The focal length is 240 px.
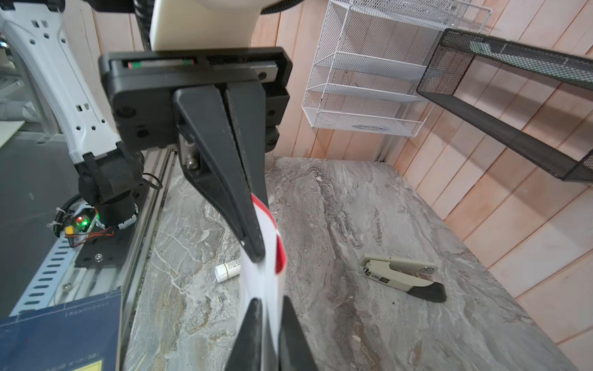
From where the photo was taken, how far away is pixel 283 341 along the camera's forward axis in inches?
2.84

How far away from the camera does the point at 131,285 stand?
0.348 m

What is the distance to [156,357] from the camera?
0.297m

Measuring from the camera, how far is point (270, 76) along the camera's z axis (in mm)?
141

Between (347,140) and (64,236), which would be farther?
(347,140)

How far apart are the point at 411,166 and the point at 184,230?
0.701m

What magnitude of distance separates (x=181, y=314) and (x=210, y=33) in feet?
1.199

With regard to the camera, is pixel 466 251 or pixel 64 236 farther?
pixel 466 251

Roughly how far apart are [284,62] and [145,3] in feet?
0.246

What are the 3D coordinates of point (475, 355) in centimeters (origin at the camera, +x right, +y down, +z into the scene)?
(28.3, 25.4, 42.7)

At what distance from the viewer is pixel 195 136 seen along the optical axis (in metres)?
0.103

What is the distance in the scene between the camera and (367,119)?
25.87 inches

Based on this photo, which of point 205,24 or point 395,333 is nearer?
point 205,24

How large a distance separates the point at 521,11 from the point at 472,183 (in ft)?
1.175

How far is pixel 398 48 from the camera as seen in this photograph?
0.672 metres

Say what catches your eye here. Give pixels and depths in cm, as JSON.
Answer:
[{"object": "small white tube", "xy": [227, 271], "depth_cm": 38.7}, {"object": "stapler", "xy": [400, 277], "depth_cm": 47.0}, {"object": "letter", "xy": [258, 282], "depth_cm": 10.4}]

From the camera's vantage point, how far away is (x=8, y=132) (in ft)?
1.627

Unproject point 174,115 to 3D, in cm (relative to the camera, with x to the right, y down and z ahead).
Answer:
(-6.1, -3.2, 10.9)
